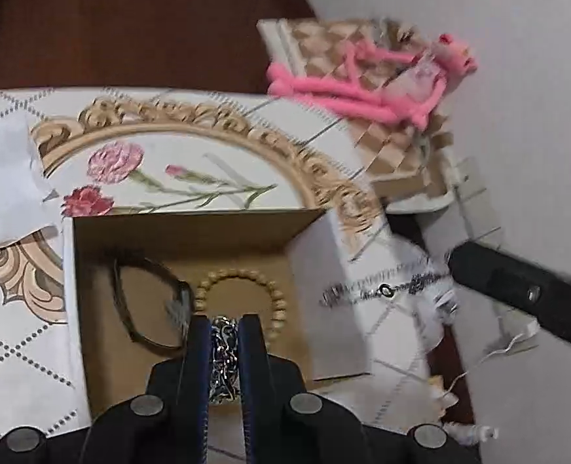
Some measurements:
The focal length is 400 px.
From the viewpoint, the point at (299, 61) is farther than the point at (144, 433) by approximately 74.3 cm.
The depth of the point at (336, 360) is 28.2 cm.
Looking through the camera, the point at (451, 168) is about 86.4 cm away.
